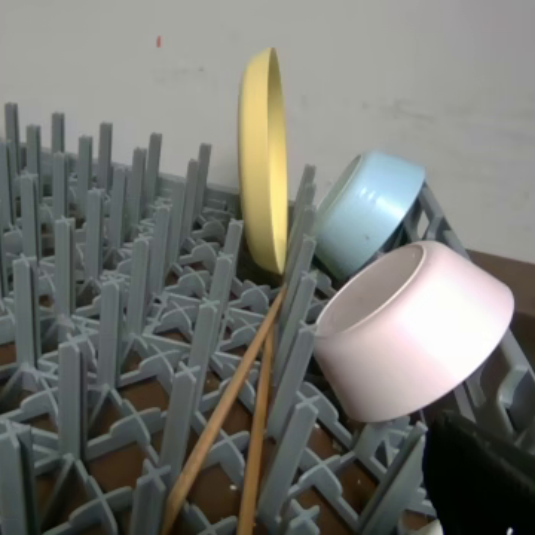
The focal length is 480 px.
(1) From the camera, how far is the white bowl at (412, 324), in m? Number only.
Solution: 0.24
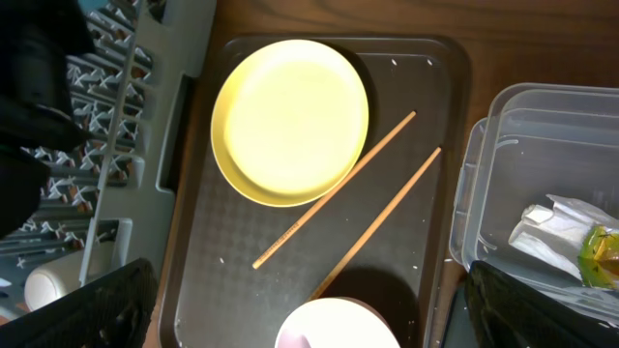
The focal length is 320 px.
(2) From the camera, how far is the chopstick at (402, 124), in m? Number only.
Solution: 0.32
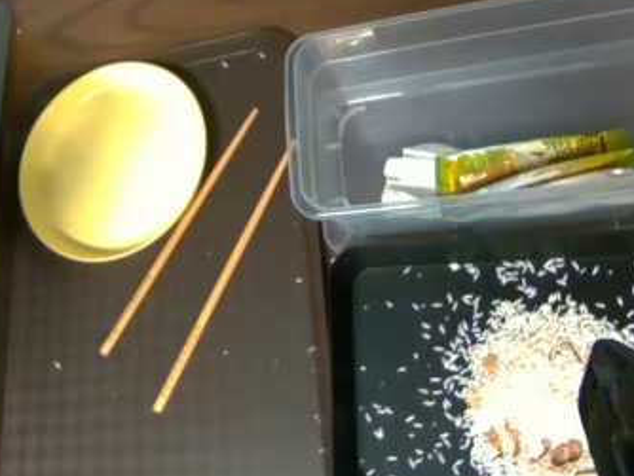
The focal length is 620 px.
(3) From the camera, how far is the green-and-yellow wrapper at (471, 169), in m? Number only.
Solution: 0.43
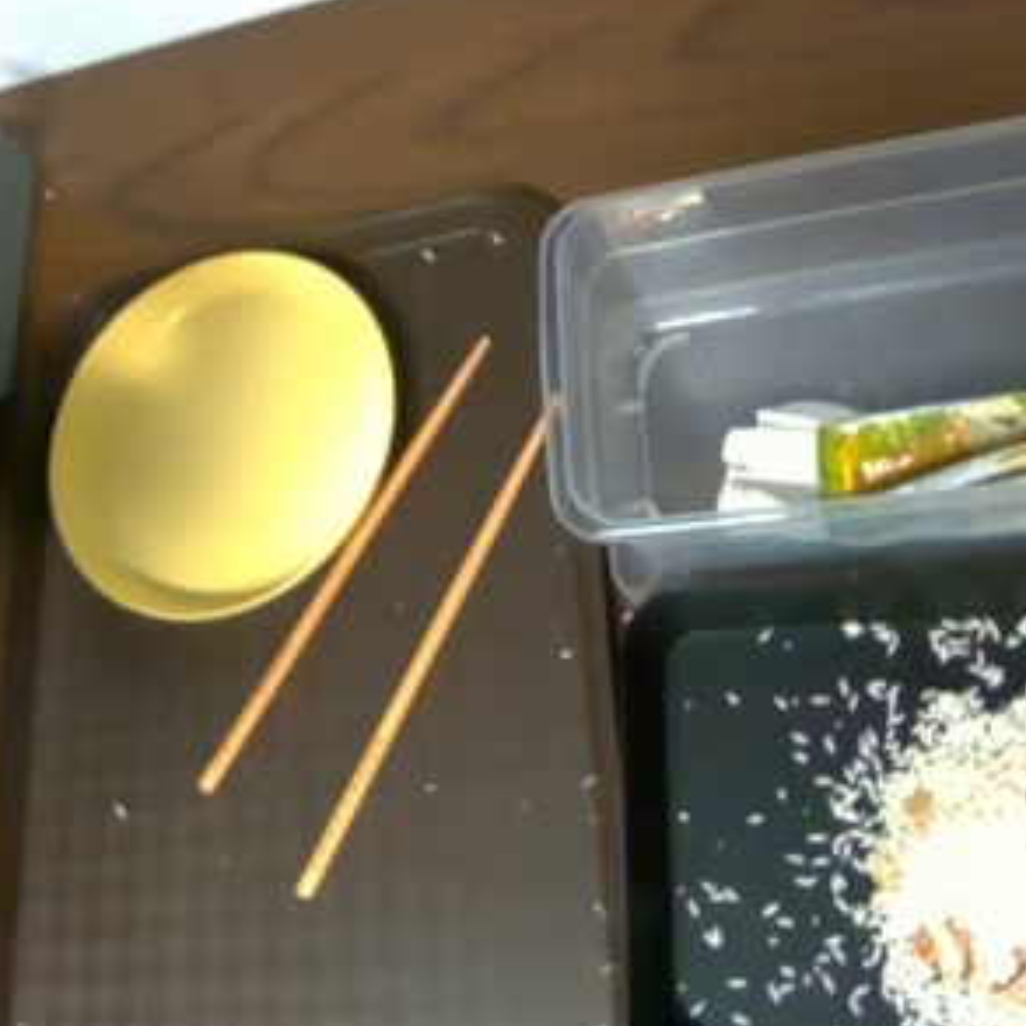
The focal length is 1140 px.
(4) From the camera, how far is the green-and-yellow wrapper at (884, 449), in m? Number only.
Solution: 0.43
